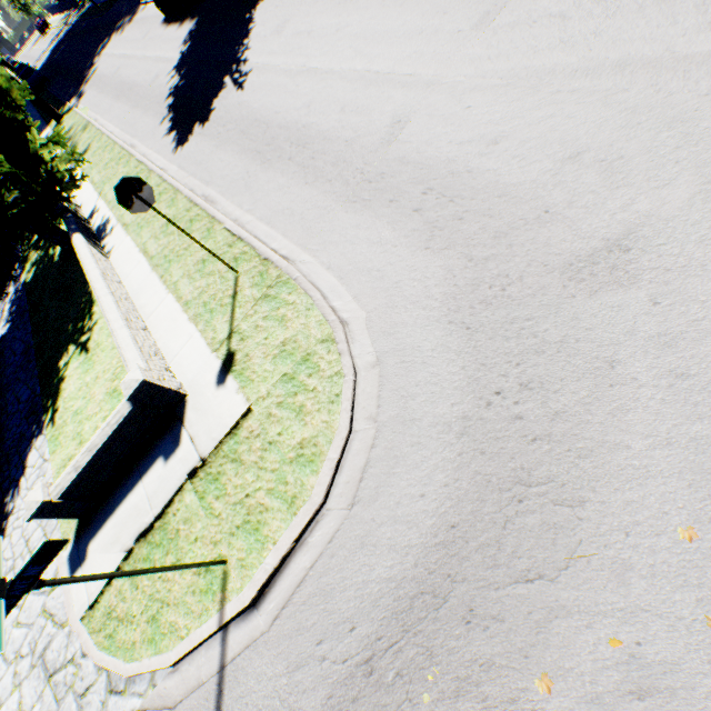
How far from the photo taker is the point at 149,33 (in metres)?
20.5

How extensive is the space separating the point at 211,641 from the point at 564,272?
20.1ft

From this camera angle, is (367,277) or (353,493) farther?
(367,277)

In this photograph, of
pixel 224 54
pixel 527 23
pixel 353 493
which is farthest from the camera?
pixel 224 54

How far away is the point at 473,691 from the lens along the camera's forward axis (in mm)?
3076

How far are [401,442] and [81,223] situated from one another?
13.1 m

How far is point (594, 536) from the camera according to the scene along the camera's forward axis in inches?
121

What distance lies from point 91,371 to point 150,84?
588 inches

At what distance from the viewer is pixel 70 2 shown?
176 ft

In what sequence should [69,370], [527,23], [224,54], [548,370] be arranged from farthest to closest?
[224,54], [69,370], [527,23], [548,370]

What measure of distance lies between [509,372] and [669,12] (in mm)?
5377

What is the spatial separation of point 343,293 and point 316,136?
4447 mm

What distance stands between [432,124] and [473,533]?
20.6 ft

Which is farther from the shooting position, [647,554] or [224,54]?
[224,54]

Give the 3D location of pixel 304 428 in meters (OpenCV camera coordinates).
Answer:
(-0.69, 0.99, 4.84)

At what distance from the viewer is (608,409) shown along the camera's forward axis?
3.38 m

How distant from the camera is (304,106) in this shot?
8484 millimetres

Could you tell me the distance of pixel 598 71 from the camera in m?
4.88

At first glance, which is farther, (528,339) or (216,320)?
(216,320)

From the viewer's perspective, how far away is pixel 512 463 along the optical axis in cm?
358

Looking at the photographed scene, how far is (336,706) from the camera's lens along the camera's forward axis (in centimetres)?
354

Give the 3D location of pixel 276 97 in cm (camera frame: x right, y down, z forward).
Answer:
(-210, -684, 941)

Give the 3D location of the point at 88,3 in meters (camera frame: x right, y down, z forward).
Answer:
(-34.62, -45.56, 46.06)
